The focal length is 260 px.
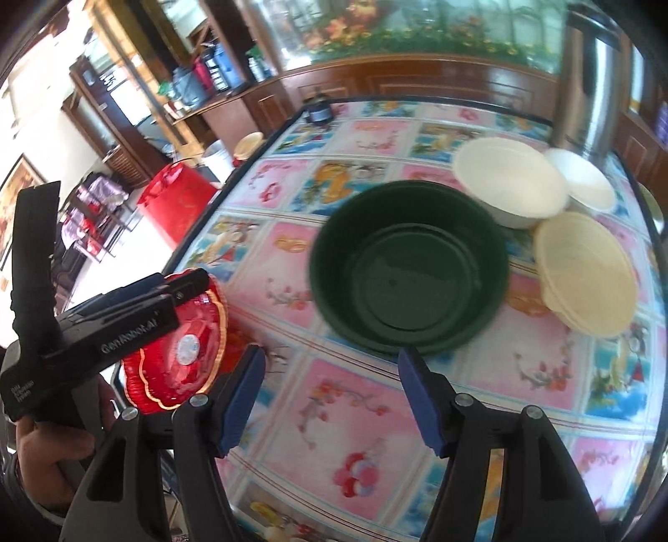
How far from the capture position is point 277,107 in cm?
121.5

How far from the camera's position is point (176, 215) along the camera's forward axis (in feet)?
2.014

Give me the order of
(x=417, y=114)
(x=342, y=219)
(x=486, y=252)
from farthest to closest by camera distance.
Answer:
(x=417, y=114) > (x=342, y=219) > (x=486, y=252)

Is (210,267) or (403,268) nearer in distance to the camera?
(403,268)

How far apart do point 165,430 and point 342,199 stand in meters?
0.330

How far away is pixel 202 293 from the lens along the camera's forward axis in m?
0.167

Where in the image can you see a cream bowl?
[585,274]

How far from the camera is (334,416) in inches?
8.24

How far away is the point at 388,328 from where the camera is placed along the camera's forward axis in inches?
9.22

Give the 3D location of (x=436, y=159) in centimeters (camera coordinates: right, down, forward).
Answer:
(15.7, -18.6, 33.4)

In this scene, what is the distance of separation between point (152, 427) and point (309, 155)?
18.09 inches

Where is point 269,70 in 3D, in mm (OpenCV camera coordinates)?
(-354, -1195, 1049)

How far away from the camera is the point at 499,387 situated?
0.177 meters

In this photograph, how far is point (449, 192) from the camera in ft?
0.703

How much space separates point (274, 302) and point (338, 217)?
0.122 metres

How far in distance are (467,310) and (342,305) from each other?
0.389ft

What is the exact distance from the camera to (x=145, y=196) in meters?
0.666

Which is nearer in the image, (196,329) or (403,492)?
(403,492)
